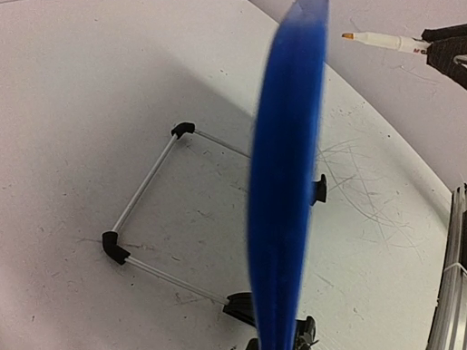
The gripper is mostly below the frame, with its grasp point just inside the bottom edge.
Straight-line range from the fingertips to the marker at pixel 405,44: 17 cm.
